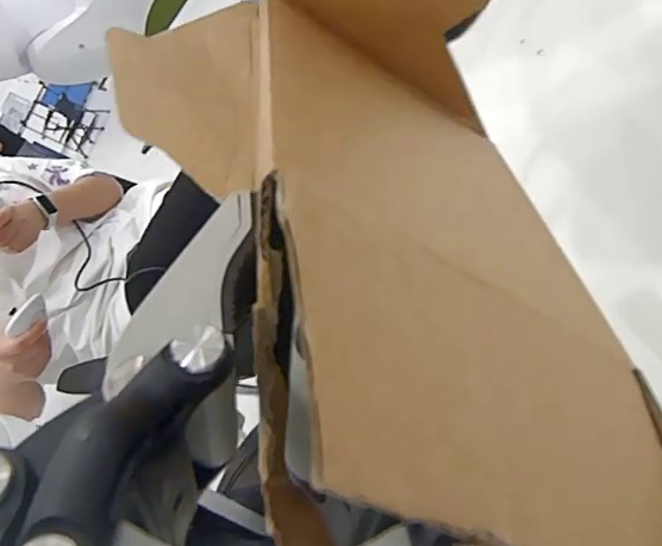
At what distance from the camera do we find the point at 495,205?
118 mm

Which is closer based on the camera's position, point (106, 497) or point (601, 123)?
point (106, 497)

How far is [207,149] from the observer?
0.14m

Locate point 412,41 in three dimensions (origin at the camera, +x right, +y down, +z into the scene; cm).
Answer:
(1.9, -5.4, 12.6)

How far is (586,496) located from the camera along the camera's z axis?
8.2 centimetres

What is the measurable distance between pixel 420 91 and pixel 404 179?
0.04 meters

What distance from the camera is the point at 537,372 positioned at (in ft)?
0.30

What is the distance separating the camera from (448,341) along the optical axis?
0.268 ft

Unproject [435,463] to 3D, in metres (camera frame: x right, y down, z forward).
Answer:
(0.012, 0.021, 0.069)

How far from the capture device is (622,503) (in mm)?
86

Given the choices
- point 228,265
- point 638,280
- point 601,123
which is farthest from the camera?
point 601,123

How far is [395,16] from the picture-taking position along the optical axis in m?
0.12

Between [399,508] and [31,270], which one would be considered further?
[31,270]

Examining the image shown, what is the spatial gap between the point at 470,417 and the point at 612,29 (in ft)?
1.02

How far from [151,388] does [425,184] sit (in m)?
0.06

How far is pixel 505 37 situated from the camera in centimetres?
38.1

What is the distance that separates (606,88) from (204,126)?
0.25m

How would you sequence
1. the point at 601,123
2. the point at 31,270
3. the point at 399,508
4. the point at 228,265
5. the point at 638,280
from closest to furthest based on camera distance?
the point at 399,508
the point at 228,265
the point at 638,280
the point at 601,123
the point at 31,270

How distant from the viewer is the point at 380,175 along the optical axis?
9.7cm

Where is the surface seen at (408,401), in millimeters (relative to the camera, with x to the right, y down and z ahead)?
(9, 15, 71)

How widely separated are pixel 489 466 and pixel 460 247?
0.122ft

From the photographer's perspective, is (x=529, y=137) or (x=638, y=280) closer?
(x=638, y=280)

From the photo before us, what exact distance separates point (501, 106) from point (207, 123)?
275 mm
